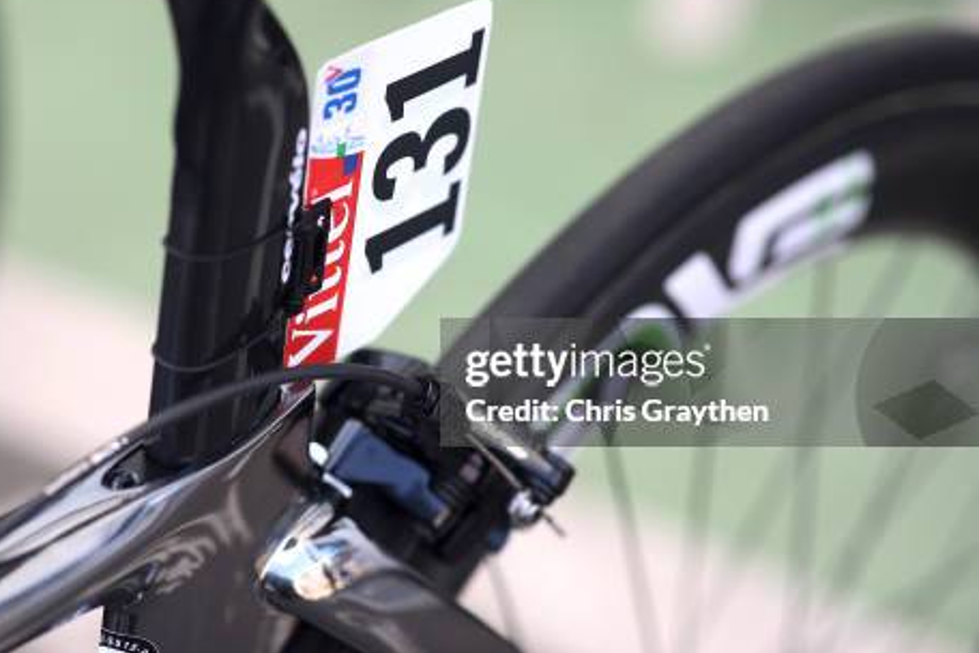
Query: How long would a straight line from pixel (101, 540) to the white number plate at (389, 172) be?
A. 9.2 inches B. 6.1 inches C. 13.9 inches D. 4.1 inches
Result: B
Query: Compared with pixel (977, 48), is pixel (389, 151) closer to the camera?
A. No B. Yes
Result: B
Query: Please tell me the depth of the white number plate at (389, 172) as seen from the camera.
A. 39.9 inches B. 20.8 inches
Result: A
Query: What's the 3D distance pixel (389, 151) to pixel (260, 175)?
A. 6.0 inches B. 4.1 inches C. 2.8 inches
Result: C
